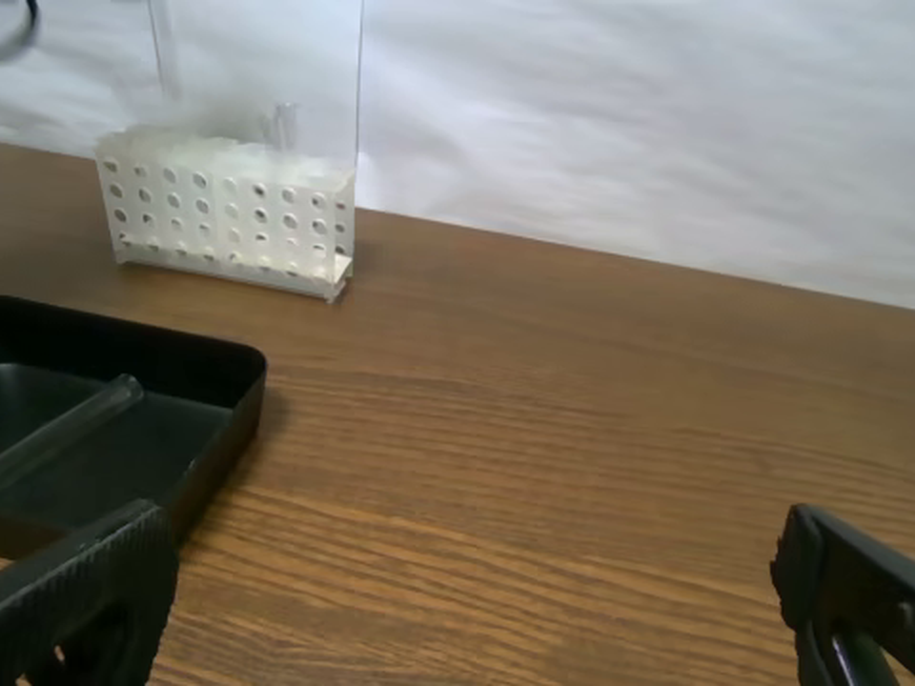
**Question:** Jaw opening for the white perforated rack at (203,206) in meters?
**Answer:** 0.105

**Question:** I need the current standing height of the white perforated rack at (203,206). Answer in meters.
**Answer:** 0.090

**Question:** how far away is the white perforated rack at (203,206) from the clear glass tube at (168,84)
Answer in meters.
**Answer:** 0.219

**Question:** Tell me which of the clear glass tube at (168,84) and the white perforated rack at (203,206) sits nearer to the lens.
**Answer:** white perforated rack

